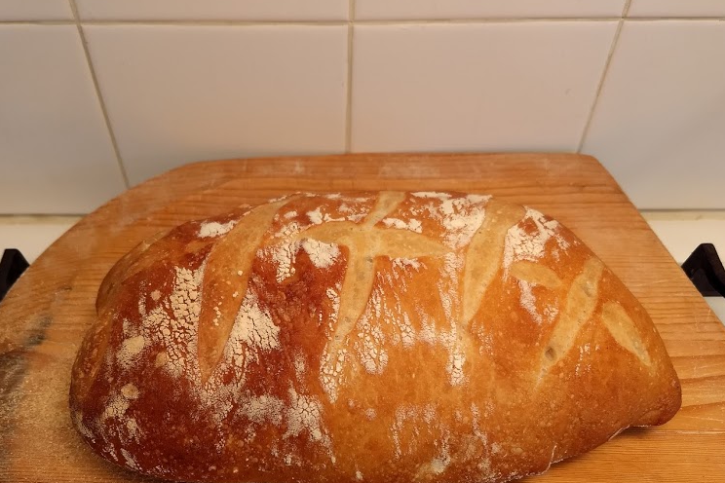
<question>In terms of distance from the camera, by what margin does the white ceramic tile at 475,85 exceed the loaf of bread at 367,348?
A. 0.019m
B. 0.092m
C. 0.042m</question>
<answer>B. 0.092m</answer>
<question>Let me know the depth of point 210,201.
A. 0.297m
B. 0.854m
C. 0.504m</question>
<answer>C. 0.504m</answer>
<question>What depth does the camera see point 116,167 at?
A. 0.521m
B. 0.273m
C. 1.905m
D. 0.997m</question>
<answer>A. 0.521m</answer>
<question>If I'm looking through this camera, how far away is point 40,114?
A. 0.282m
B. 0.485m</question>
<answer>B. 0.485m</answer>
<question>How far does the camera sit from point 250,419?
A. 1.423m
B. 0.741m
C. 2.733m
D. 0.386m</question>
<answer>D. 0.386m</answer>
